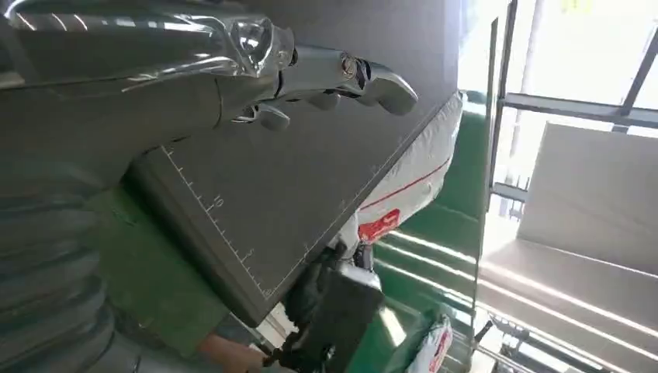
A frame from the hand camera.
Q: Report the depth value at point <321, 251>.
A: Approximately 25.9 cm
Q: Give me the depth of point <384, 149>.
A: Approximately 29.4 cm
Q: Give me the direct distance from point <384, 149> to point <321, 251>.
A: Approximately 10.5 cm
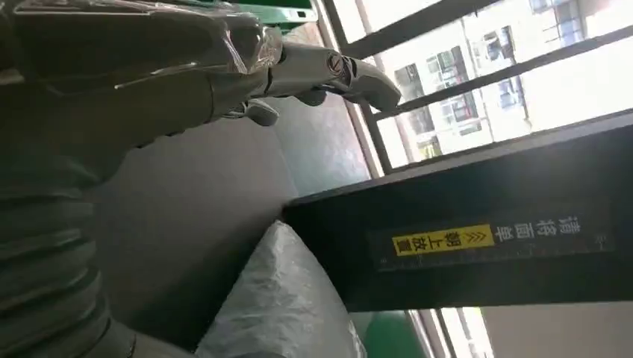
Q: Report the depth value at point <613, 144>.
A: Approximately 22.9 cm
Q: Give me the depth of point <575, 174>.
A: Approximately 24.5 cm
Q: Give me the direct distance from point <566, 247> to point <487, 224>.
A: Approximately 6.2 cm
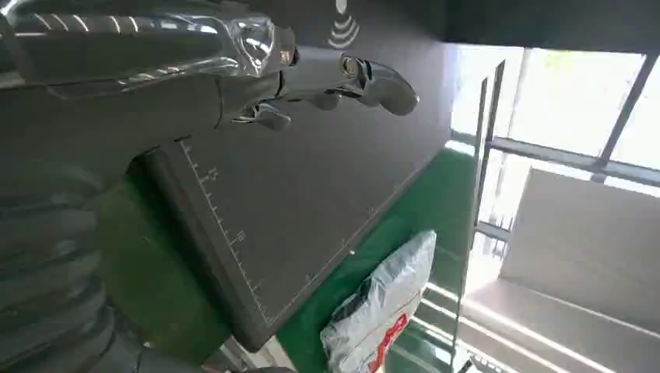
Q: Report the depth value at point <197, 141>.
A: Approximately 17.1 cm
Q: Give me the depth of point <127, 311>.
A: Approximately 19.5 cm
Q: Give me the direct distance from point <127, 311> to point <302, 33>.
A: Approximately 19.6 cm
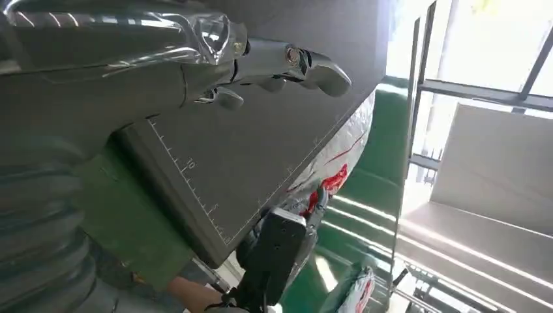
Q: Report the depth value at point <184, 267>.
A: Approximately 24.4 cm
